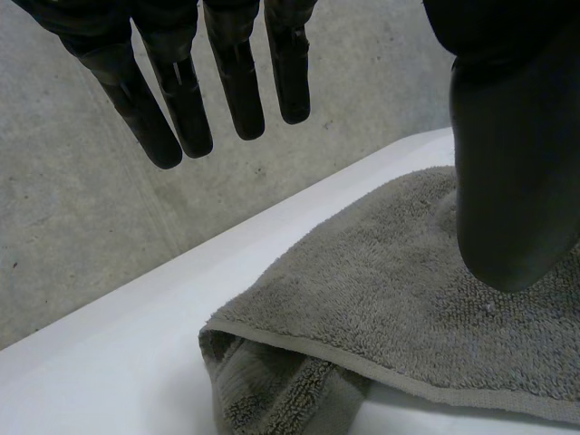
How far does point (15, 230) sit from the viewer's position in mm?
501

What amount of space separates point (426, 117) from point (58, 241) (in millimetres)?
916

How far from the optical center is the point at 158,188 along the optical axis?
23.83 inches

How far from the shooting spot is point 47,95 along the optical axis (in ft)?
1.697

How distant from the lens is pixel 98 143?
1.819ft

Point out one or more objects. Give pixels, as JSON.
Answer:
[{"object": "flat woven hem", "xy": [298, 350]}]

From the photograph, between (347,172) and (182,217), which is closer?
(182,217)

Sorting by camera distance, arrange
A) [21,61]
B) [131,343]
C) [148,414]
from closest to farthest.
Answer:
[148,414]
[131,343]
[21,61]

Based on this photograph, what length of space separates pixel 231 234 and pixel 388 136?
512 millimetres

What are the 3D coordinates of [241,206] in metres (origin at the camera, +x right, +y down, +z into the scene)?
(-0.096, -0.028, 0.690)

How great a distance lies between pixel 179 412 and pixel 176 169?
46.8 cm

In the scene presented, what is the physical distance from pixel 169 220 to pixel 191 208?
0.044m

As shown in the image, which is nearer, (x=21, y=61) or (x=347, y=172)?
(x=21, y=61)

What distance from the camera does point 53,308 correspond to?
52.7 centimetres

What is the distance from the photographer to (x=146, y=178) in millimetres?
595

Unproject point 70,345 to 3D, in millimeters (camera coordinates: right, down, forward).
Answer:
(-254, 144, 405)

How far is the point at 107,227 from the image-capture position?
22.22 inches

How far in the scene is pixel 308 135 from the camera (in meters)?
0.772
